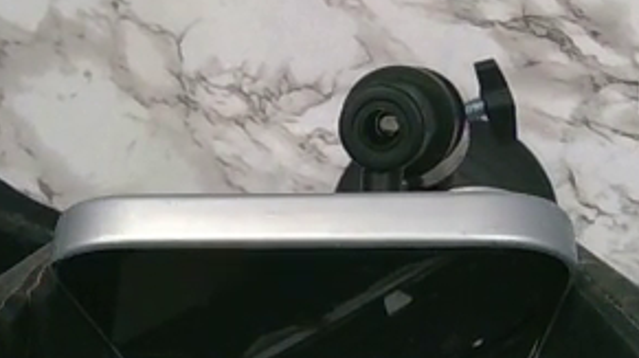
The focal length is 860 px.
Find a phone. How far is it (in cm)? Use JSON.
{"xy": [301, 328], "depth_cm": 12.8}
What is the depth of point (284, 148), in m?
0.456
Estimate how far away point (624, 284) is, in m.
0.116
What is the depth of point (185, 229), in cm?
10.6
